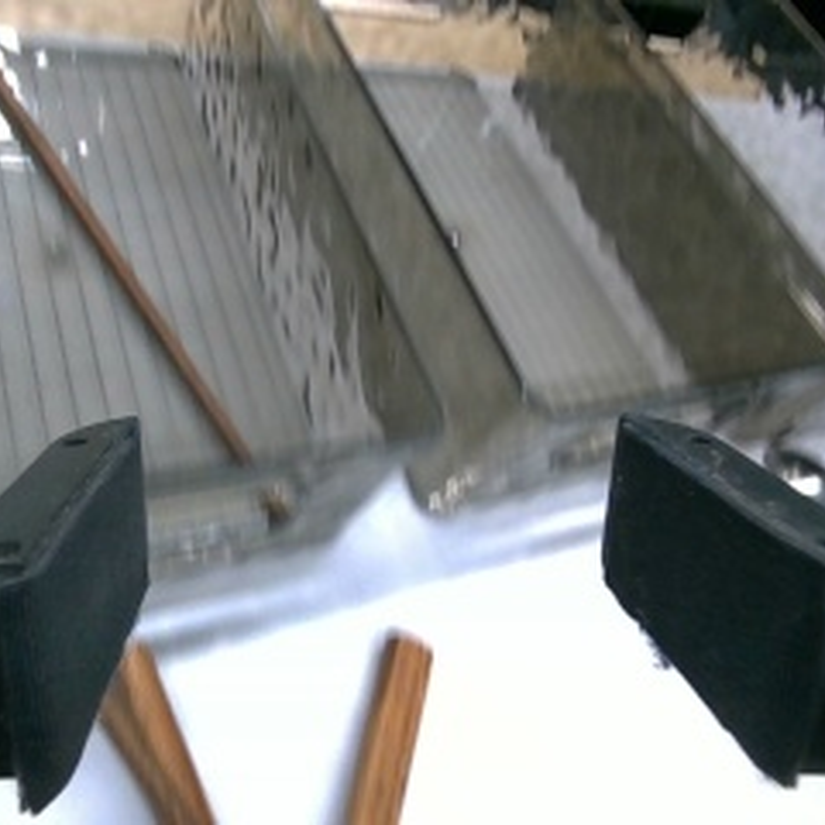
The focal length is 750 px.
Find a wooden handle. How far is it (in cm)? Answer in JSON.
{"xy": [139, 720], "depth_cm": 19.5}
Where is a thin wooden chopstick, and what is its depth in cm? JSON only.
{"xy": [42, 152], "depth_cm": 29.5}
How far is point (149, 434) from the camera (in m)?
0.251
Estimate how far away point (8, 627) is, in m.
0.064
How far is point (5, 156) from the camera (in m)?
0.293
